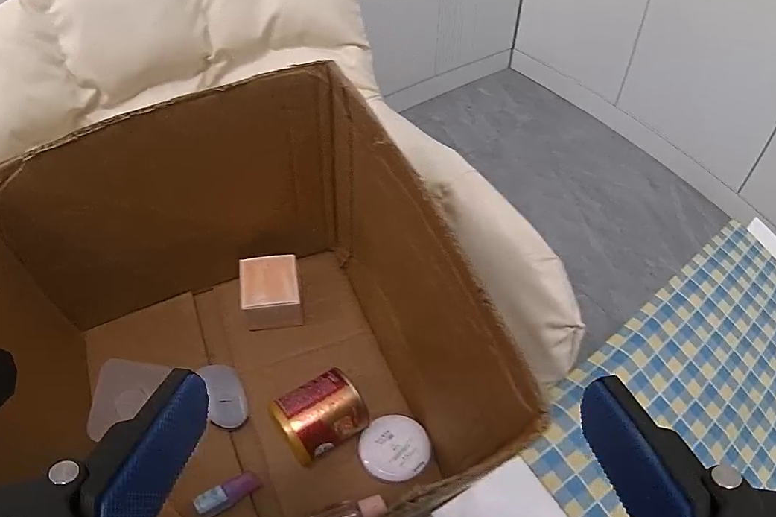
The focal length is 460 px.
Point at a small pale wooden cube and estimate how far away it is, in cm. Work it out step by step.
Location: (271, 302)
Edges: (266, 256), (273, 327)
Span in pixels = sqrt((273 - 266)^2 + (327 - 256)^2) = 71 px
Real span: about 6.3 cm
Depth = focal length * real span / span in pixels = 460 * 6.3 / 71 = 40.8 cm
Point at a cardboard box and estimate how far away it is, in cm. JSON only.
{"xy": [101, 244], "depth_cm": 32.4}
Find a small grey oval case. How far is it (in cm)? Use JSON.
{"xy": [226, 392], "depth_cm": 35.2}
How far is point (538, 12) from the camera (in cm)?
129.7
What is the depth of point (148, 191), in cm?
31.4
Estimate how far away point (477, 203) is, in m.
0.36
